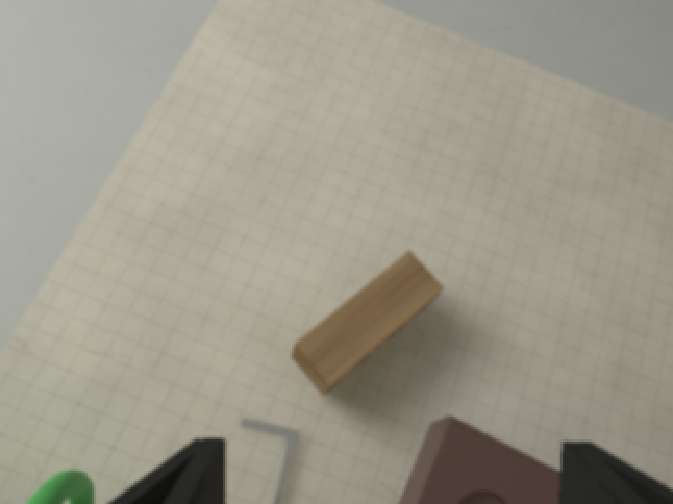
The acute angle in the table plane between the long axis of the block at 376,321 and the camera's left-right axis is 41 degrees.
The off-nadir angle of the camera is 22 degrees.
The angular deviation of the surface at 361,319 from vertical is 90 degrees.
